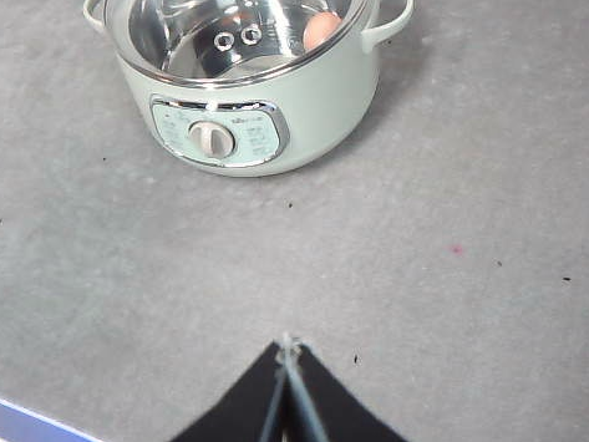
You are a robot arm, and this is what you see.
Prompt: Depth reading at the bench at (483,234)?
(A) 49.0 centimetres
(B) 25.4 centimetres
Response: A

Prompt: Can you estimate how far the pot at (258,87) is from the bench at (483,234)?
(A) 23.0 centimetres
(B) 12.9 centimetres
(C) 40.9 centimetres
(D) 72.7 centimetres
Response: A

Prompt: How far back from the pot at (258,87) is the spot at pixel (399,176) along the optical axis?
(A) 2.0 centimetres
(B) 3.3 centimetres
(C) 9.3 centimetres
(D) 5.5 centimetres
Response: C

